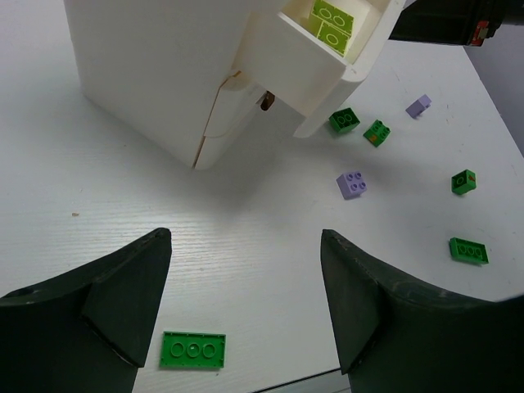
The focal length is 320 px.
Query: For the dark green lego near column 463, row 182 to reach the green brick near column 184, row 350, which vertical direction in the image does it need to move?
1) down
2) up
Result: 1) down
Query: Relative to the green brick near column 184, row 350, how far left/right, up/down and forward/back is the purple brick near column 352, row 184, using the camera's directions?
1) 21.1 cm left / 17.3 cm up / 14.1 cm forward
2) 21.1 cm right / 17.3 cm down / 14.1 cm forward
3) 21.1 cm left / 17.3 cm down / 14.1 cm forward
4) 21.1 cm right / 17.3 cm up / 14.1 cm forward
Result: 4) 21.1 cm right / 17.3 cm up / 14.1 cm forward
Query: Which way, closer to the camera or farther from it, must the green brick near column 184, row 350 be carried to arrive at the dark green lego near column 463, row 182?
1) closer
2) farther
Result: 2) farther
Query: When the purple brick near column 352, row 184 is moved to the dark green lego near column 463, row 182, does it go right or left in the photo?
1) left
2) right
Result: 2) right
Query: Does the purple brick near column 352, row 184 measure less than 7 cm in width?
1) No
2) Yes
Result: 2) Yes
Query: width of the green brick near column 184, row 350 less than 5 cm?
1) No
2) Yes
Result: 2) Yes
